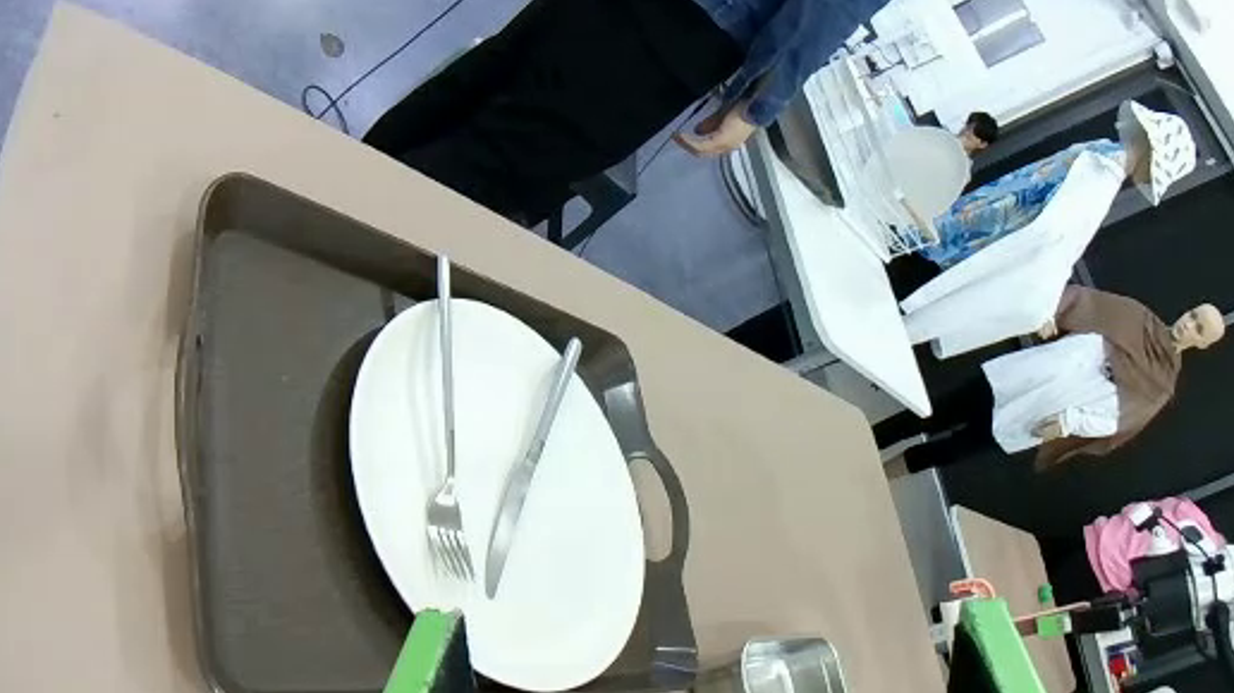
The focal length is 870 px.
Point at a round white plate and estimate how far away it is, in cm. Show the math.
Pixel: (556, 622)
Edge pixels: (404, 312), (588, 679)
Span in the image = sqrt((588 - 404)^2 + (679 - 312)^2) = 411 px
True span: about 25.2 cm
Distance = focal length * true span / span in the image = 870 * 25.2 / 411 = 53.3 cm
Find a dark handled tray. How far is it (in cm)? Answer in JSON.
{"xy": [302, 617], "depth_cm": 38.4}
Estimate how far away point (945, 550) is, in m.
2.168
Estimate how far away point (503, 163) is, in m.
1.239
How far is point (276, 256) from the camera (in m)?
0.449
